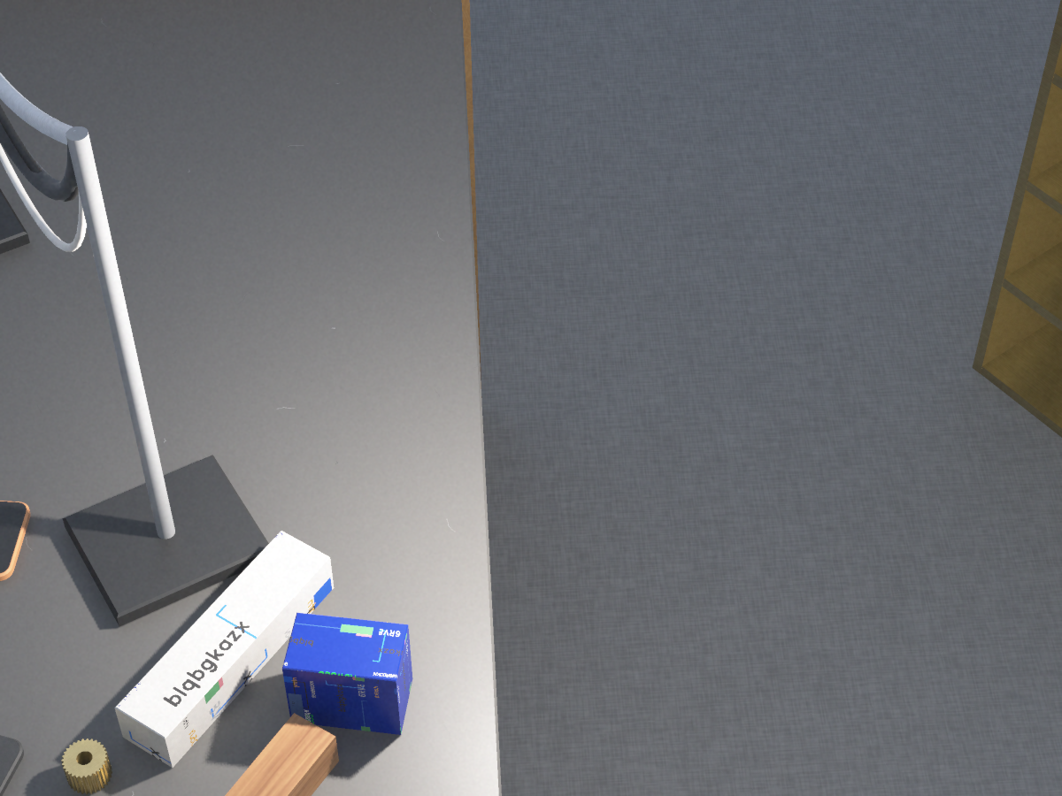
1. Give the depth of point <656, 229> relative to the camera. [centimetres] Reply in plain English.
Point <656, 229> sits about 291 centimeters away.
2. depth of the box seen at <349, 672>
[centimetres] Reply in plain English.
137 centimeters.
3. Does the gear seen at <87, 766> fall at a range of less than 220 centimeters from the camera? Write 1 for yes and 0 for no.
1
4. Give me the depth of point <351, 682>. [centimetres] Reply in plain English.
I'd estimate 137 centimeters.
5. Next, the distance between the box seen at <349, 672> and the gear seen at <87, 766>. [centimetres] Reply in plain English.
Estimated: 19 centimeters.
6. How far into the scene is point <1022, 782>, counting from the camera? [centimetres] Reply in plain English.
Roughly 229 centimeters from the viewpoint.
